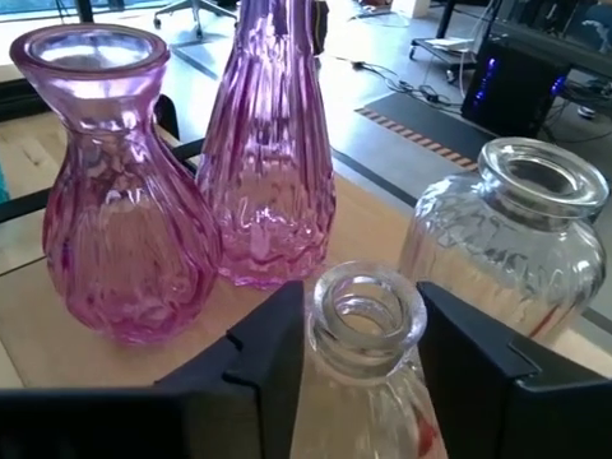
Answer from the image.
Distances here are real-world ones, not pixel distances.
Pixel (599, 93) and pixel (40, 301) are 352.3 centimeters apart.
The range from the camera to pixel (46, 194) is 18.0 centimeters.
Of pixel (599, 93) and pixel (40, 301), the camera is closer to pixel (40, 301).
Looking through the camera, pixel (582, 209) is about 10.9 centimeters away.
